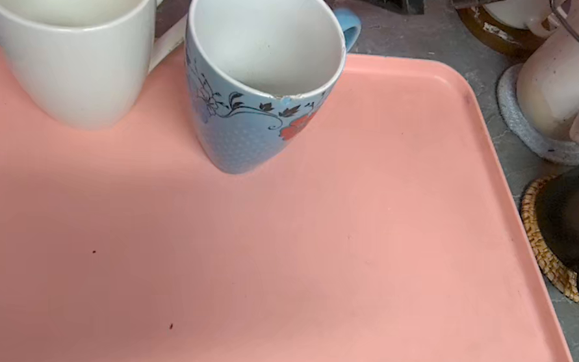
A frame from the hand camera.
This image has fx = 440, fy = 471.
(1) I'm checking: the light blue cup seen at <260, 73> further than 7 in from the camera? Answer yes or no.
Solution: Yes
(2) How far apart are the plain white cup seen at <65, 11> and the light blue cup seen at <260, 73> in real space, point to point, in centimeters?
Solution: About 12.1 cm apart.
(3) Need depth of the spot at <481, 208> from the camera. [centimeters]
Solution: Looks like 35.0 cm.
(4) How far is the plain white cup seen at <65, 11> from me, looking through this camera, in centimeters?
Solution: Somewhere near 26.1 cm.
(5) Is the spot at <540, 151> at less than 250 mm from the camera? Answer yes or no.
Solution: No
